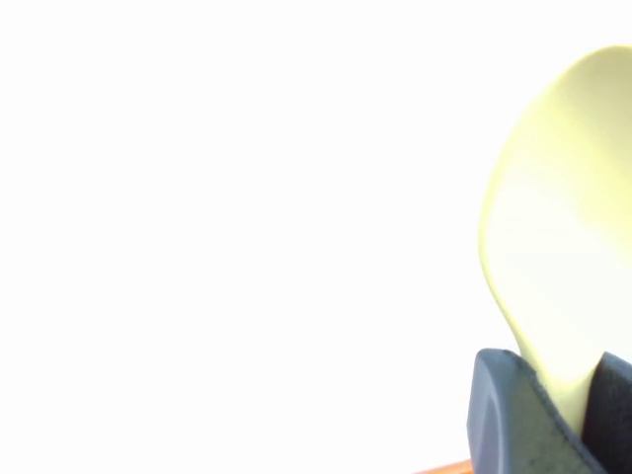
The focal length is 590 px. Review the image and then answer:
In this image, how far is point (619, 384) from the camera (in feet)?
0.317

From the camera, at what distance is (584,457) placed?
0.251 ft

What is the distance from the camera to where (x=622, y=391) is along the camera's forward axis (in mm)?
96

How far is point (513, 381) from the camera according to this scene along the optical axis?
9.6 cm

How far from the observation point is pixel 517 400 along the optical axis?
0.090 meters

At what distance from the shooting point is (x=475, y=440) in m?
0.109

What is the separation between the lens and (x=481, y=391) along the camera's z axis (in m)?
0.106

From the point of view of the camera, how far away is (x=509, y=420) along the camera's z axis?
3.36 inches
